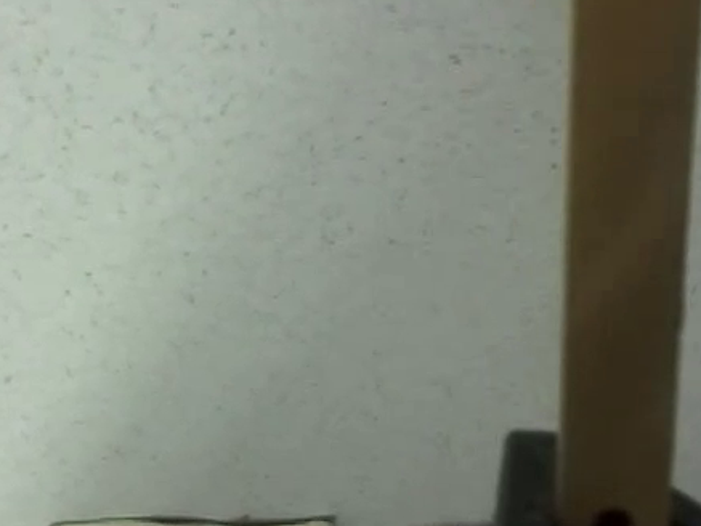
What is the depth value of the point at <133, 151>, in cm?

Roughly 37.1cm

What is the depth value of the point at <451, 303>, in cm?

Roughly 43.1cm

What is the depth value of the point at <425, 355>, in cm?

Roughly 45.3cm

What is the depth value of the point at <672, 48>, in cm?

Roughly 10.9cm

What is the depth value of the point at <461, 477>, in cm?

Roughly 51.6cm

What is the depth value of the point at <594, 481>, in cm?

Roughly 12.7cm

